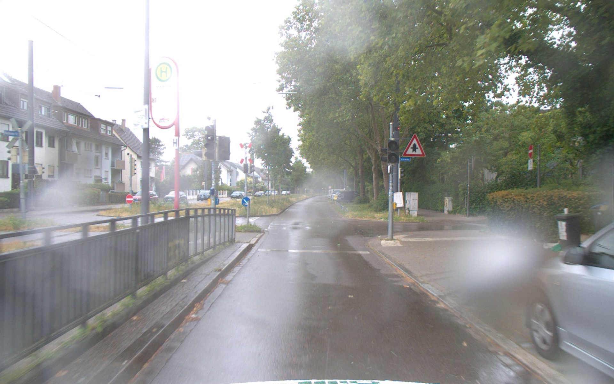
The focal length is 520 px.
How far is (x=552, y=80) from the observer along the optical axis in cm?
1440

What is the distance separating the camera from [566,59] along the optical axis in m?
13.9

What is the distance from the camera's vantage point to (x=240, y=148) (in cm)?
3158

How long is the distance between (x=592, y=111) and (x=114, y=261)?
13.8 meters

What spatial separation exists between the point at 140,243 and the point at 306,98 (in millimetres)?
35104

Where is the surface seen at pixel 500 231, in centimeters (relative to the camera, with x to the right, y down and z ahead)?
(677, 146, 1853)

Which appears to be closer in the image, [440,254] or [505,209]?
[440,254]

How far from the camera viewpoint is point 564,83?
14382 mm

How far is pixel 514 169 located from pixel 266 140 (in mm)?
17069

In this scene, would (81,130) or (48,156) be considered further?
(81,130)

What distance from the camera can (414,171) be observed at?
4147cm

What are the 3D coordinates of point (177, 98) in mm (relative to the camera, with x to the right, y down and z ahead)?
(-2302, -1478, 8837)

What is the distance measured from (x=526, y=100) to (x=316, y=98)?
22.8 meters

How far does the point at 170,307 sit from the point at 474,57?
253 inches

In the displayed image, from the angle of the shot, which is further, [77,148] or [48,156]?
[77,148]

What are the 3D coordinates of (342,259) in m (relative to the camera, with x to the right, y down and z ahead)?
(0.69, 1.53, 11.71)

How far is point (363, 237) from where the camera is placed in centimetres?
1742

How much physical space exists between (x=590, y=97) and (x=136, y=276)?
12.8 m

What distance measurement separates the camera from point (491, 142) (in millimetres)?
37517

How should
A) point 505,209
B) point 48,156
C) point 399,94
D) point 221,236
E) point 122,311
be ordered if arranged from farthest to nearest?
point 48,156 > point 399,94 > point 505,209 > point 221,236 > point 122,311

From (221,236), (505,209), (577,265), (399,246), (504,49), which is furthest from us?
(505,209)

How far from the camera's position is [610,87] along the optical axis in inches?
519

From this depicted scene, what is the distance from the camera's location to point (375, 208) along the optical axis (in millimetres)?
37616
